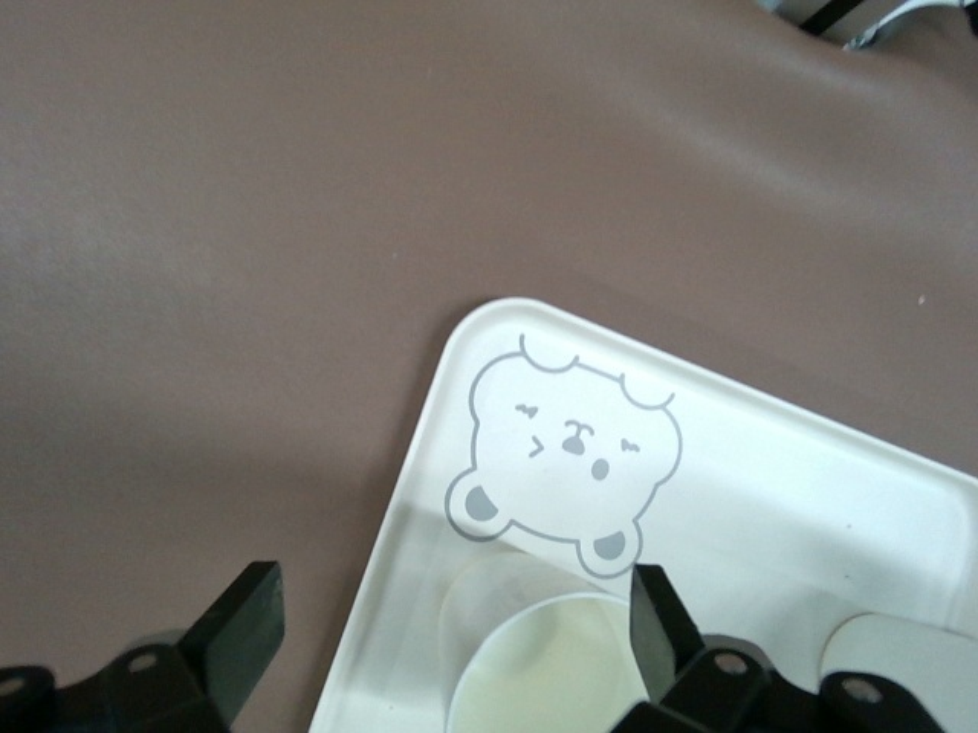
Is it true that advancing the gripper 2 in would make its fingertips overshoot the tray @ (575, 446)? Reply YES or NO.
Answer: NO.
Moving the tray @ (575, 446) toward the cup @ (535, 649): up or down, as seen in the picture?
Answer: down
To withdraw sideways from the cup @ (535, 649), should the gripper move to the left or to the right?
Answer: left
